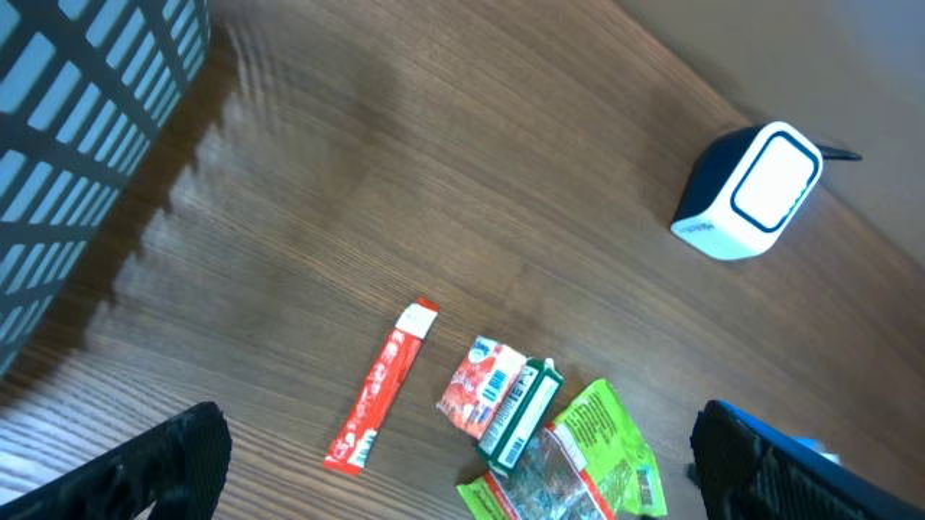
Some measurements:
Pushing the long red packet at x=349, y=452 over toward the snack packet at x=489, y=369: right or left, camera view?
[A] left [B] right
B
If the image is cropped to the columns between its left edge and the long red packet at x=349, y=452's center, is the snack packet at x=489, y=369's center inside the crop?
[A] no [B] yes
A
